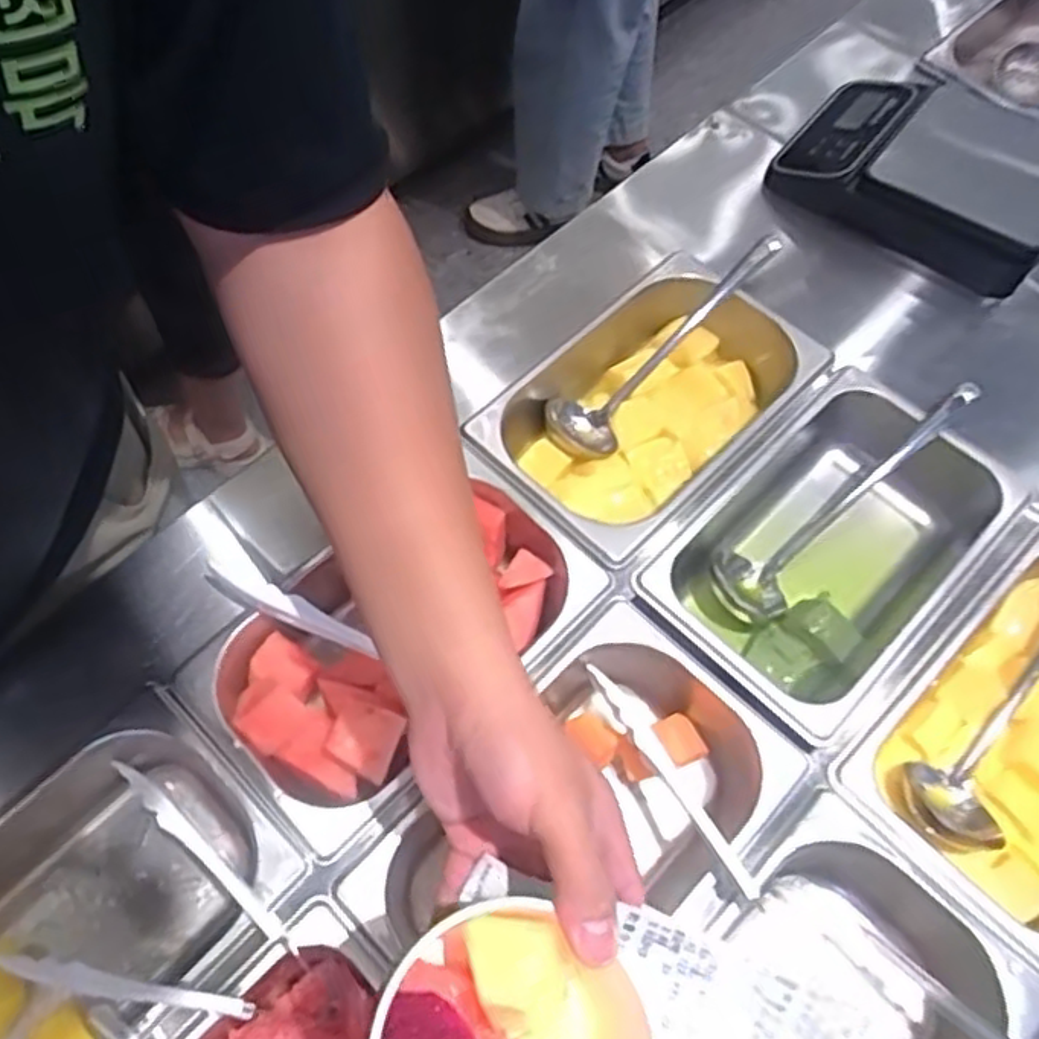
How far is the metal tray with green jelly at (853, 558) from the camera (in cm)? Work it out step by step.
Edges: (976, 385), (723, 668)
True size ~ 26.7 cm
Size in pixels = sqrt((976 - 723)**2 + (668 - 385)**2) = 380 px
Focal length ~ 870 px
Distance from the camera = focal length * true size / size in pixels = 870 * 26.7 / 380 = 61.1 cm
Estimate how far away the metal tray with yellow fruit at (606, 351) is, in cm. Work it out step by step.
Edges: (533, 518), (769, 310)
True size ~ 23.8 cm
Size in pixels = sqrt((769 - 533)**2 + (518 - 310)**2) = 315 px
Distance from the camera = focal length * true size / size in pixels = 870 * 23.8 / 315 = 65.7 cm
